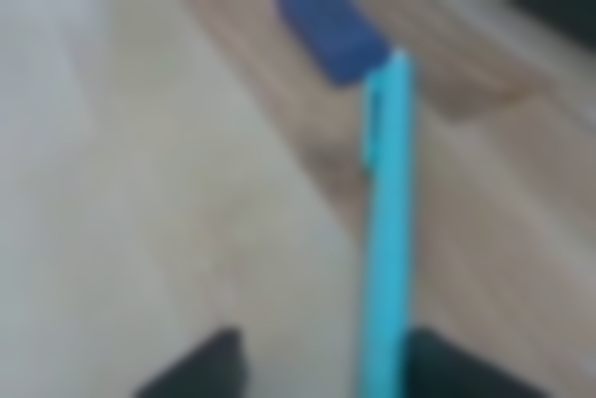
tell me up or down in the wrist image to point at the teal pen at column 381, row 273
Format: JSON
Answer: {"value": "up"}
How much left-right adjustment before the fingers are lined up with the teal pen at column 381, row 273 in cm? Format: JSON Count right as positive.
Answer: {"right_cm": 0.4}
